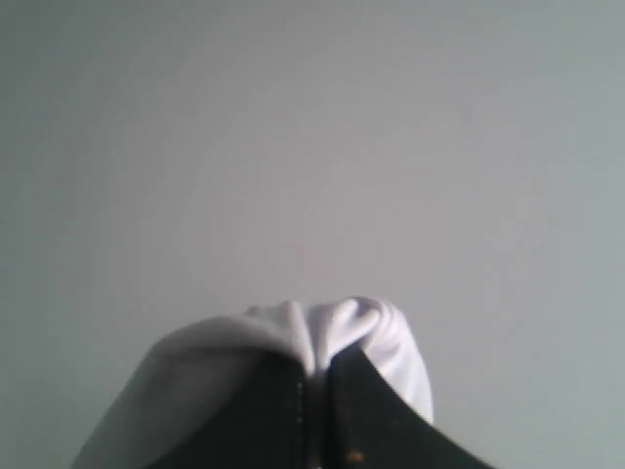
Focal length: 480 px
Report the depth value at the spot at pixel [462, 88].
1: 946 millimeters
2: 495 millimeters
2
For this image, determine the depth of the spot at pixel [437, 354].
1: 956 millimeters
2: 464 millimeters
2
So how far is the spot at pixel [437, 354] from the spot at pixel [411, 90]?
1: 262 millimeters
2: 141 millimeters
3: 76 millimeters
4: 487 millimeters
1
Check: the spot at pixel [411, 173] nearer than 1200 millimeters to camera?
1: Yes
2: No
1
